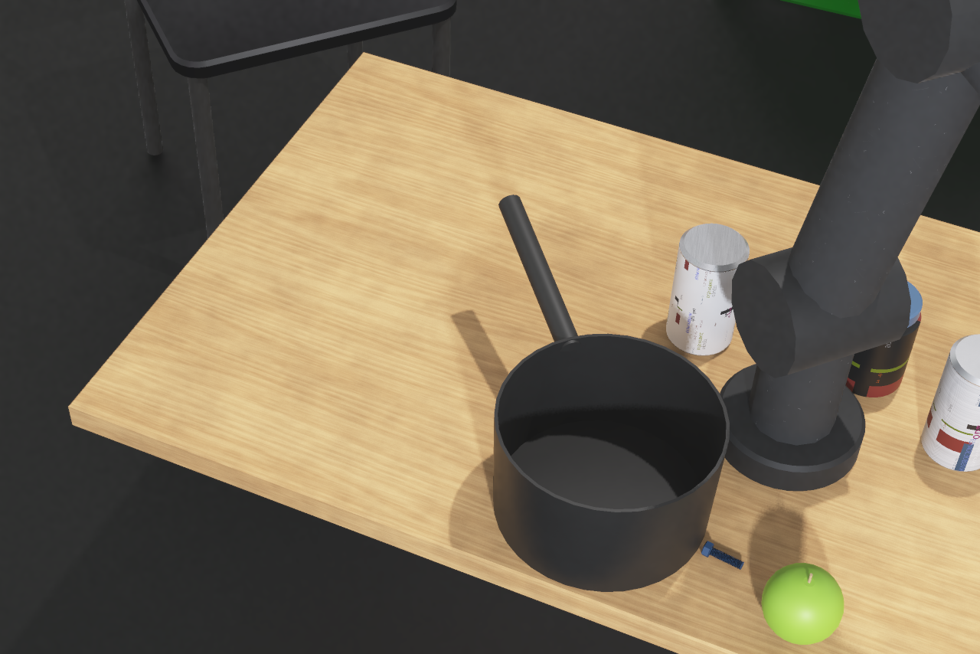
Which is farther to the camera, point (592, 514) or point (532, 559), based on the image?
point (532, 559)

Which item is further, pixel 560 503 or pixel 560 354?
pixel 560 354

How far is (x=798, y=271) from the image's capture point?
1328 mm

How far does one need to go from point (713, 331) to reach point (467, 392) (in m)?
0.244

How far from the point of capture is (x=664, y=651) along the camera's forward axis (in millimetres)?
2166

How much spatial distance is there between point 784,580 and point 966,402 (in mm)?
247

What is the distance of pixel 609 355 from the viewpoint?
4.782ft

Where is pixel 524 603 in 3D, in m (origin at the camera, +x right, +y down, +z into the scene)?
(0.047, 0.377, 2.212)

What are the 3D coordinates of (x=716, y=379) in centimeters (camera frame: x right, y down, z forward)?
(21.9, 5.1, 156.5)

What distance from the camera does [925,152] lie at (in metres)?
1.163

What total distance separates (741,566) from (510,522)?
0.670ft

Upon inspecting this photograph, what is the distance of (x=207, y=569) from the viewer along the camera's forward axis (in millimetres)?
2234

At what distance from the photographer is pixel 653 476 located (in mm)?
1473

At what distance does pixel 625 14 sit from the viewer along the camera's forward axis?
10.459ft

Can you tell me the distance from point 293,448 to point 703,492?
1.272 feet

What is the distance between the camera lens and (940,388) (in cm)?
145.7

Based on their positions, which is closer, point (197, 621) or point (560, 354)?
point (560, 354)
